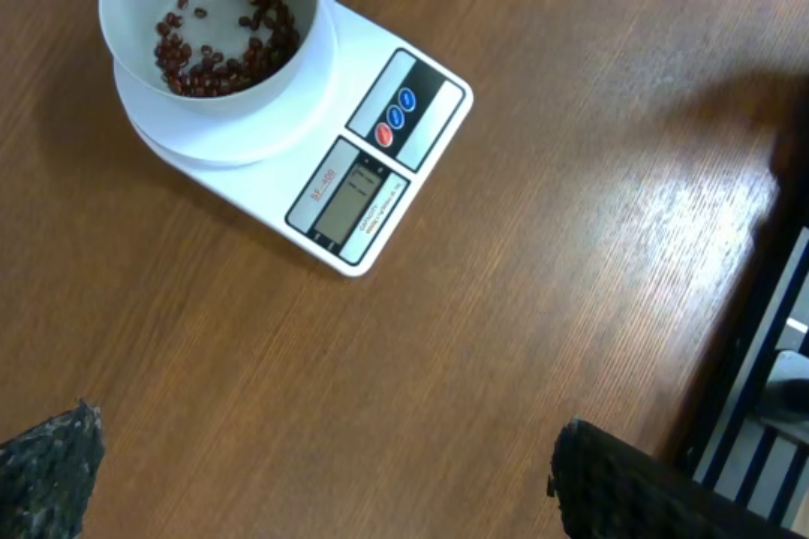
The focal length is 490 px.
The lateral shift required before the jaws line up with the bowl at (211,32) is 3.0 in left.
The fingertips would come level with the scale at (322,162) after a forward move of 9.5 in.
For pointing at the bowl, the required shift in the wrist image is up.
To be level with the bowl, the gripper must still advance 10.5 in.
Horizontally, the display is offset from the gripper to the right.
The axial distance from the jaws to the display is 9.2 in.
